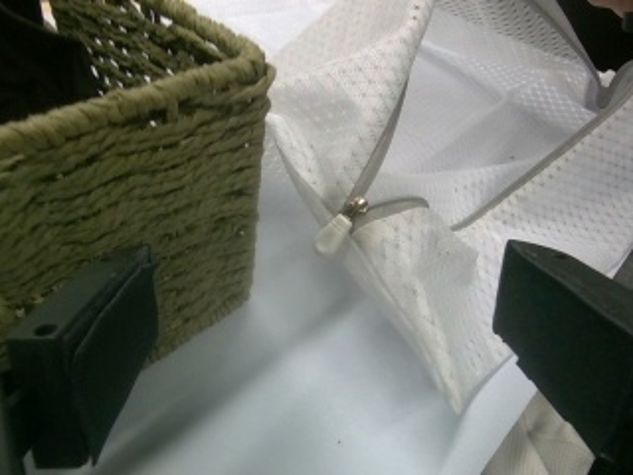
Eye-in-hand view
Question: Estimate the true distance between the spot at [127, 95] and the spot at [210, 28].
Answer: The spot at [127, 95] and the spot at [210, 28] sit about 48mm from each other.

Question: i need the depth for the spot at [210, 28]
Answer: The spot at [210, 28] is at a depth of 128mm.

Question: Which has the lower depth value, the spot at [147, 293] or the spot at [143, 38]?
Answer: Between the spot at [147, 293] and the spot at [143, 38], the one that comes first in depth is the spot at [147, 293].

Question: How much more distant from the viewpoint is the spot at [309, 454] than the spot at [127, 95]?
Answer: The spot at [309, 454] is more remote from the camera than the spot at [127, 95] by 71mm.

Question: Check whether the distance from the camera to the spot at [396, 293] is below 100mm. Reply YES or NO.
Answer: NO

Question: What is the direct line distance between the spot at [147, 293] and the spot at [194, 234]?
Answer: Measured in 3D, the distance from the spot at [147, 293] to the spot at [194, 234] is 61mm.

